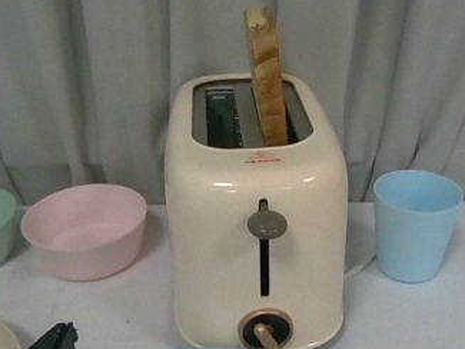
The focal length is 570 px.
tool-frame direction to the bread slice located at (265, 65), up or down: down
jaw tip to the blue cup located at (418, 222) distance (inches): 15.6
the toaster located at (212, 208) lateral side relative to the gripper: left
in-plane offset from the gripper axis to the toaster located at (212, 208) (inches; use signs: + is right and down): (-1.0, 4.7)
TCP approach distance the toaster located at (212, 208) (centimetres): 23.8
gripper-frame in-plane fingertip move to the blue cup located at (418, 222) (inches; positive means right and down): (5.5, 7.2)
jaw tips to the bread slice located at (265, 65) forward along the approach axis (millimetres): 327
